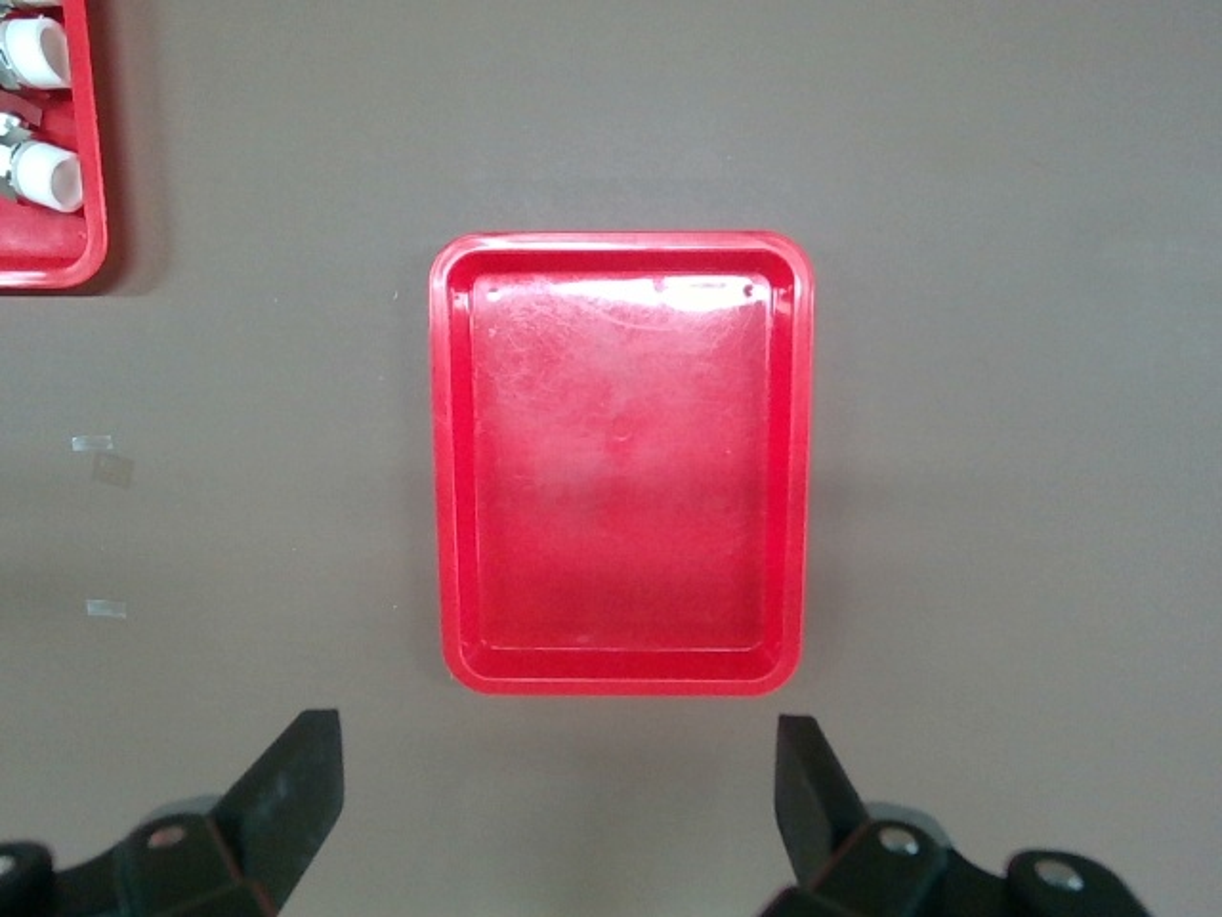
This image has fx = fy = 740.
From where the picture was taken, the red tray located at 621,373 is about 54.1 centimeters away.
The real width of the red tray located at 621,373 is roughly 26.2 centimeters.
